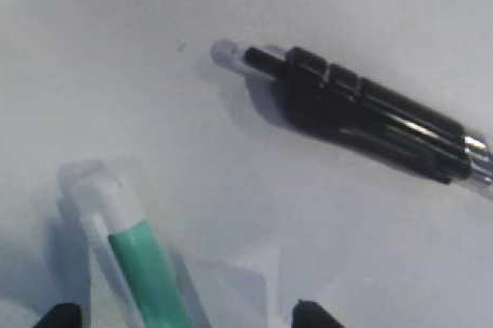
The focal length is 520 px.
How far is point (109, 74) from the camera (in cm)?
11.6
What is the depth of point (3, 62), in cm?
11.4
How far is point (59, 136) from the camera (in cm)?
11.8
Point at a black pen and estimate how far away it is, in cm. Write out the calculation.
Pixel: (336, 105)
Edges: (355, 146), (383, 86)
Size in pixels = sqrt((383 - 355)**2 + (146 - 86)**2) = 66 px
Real size ~ 1.4 cm
Distance = focal length * real size / size in pixels = 520 * 1.4 / 66 = 11.0 cm
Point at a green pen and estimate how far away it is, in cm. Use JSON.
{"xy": [117, 225], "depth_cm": 11.4}
